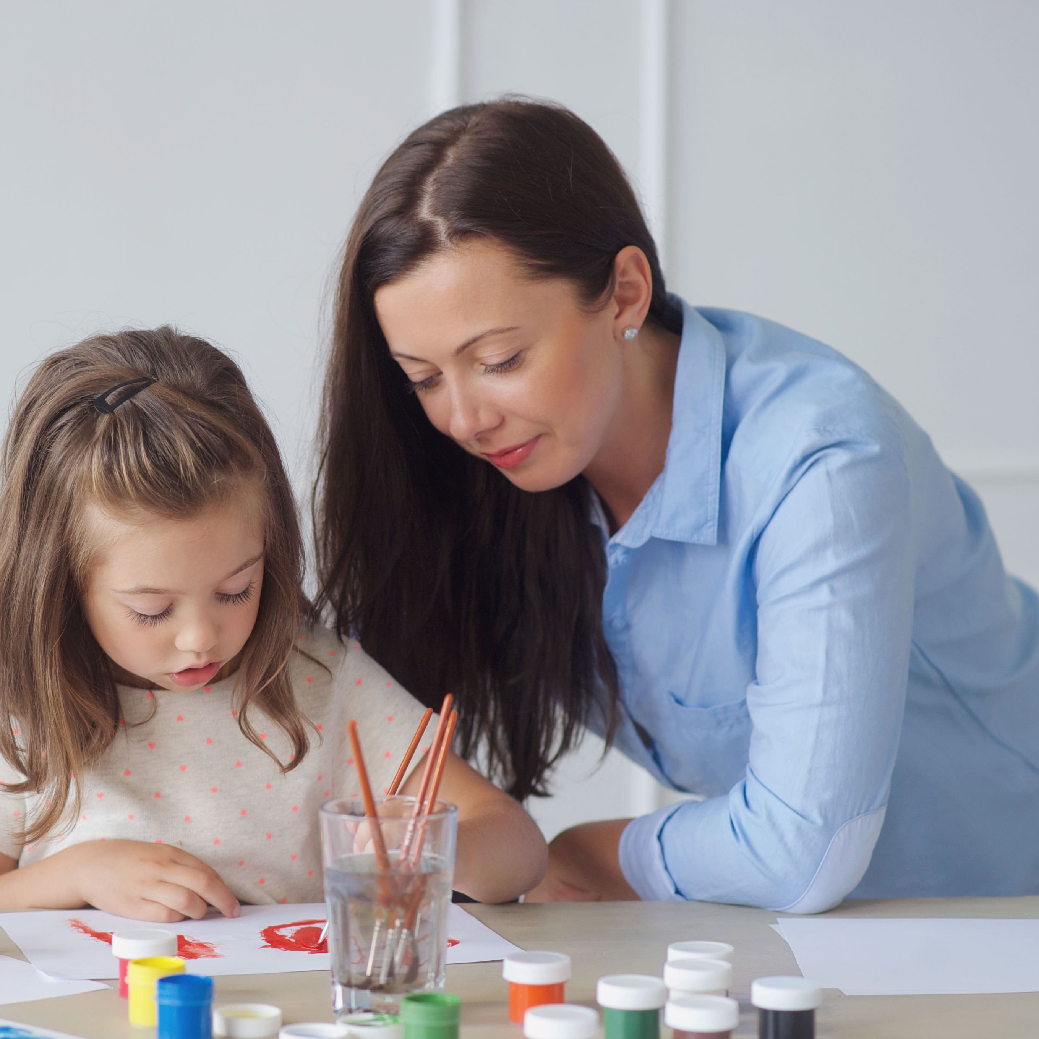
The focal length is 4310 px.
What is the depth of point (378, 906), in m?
2.243
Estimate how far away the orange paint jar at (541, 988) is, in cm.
224.0
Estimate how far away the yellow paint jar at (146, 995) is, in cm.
224.6
